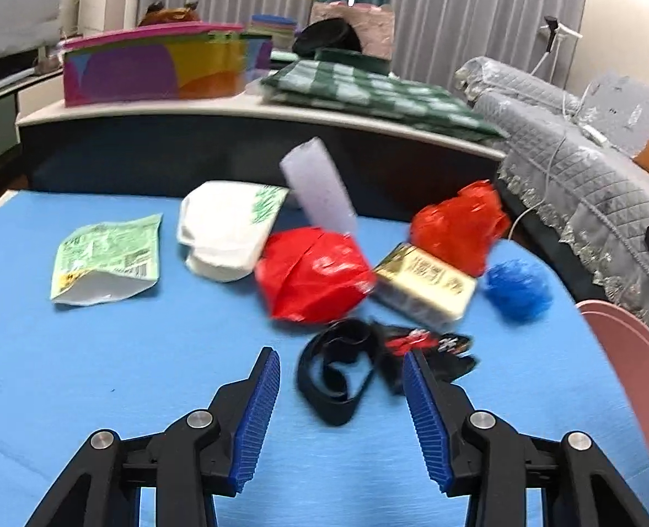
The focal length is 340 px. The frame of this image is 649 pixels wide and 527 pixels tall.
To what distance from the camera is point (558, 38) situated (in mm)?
1384

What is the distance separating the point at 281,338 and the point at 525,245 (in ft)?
3.466

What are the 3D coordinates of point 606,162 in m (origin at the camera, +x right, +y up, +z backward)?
(0.726, 0.269, -0.625)

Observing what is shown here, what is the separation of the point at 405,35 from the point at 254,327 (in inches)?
83.61

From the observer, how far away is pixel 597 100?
4.020 feet

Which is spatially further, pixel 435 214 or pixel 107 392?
pixel 435 214

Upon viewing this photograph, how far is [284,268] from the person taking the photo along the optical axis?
8.86 inches

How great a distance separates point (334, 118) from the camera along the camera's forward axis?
0.292 metres

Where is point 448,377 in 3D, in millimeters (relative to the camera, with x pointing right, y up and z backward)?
(72, -67, -182)

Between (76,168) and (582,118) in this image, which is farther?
(582,118)

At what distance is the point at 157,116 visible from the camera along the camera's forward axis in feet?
0.940

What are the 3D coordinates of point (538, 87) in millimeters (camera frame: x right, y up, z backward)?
(1104, 934, -1345)

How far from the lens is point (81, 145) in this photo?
298mm

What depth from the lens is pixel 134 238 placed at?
245 mm

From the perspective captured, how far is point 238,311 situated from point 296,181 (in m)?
0.105

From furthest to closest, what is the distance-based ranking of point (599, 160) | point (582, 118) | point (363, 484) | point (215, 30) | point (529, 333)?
1. point (582, 118)
2. point (599, 160)
3. point (215, 30)
4. point (529, 333)
5. point (363, 484)

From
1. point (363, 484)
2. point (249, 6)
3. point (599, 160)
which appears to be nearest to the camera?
point (363, 484)

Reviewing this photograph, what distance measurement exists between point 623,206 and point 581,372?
25.03 inches

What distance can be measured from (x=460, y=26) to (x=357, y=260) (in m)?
2.182

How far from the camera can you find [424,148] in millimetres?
305

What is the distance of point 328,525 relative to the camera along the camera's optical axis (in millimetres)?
127

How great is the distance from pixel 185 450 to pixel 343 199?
9.55 inches

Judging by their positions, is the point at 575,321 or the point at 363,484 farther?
the point at 575,321
